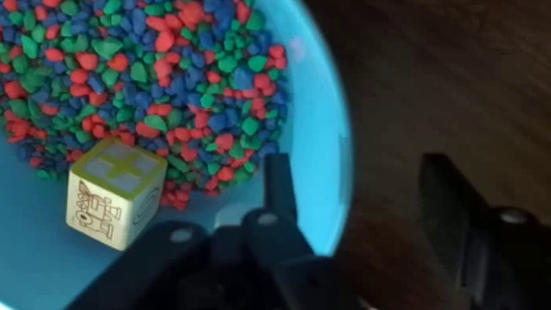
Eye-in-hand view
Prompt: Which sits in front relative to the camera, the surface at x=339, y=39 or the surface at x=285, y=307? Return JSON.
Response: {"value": "surface at x=285, y=307"}

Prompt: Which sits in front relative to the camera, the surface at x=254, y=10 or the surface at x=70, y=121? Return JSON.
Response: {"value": "surface at x=254, y=10"}

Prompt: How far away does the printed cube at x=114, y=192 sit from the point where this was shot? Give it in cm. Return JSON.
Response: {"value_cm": 22.0}

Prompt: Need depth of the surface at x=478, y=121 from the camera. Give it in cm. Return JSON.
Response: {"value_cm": 22.4}

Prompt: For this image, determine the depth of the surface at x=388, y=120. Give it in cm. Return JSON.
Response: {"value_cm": 23.1}

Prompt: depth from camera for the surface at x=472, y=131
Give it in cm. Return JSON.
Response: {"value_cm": 22.6}

